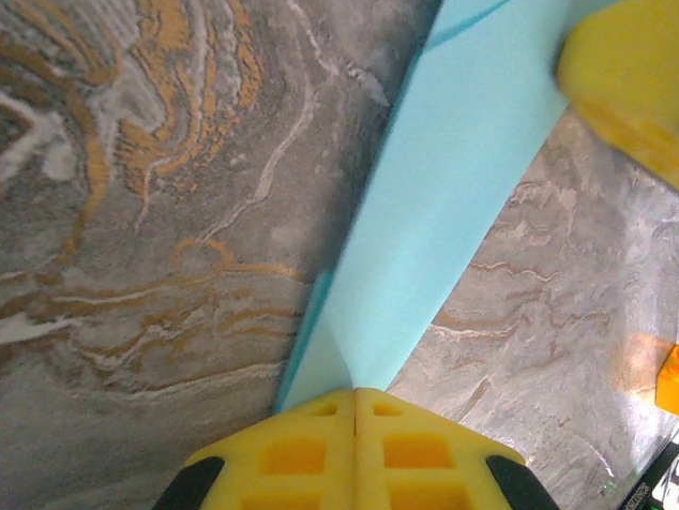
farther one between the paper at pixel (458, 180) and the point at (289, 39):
the paper at pixel (458, 180)
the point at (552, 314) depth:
5.9 inches
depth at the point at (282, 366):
3.2 inches
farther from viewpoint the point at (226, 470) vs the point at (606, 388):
the point at (606, 388)
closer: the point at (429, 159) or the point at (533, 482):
the point at (533, 482)
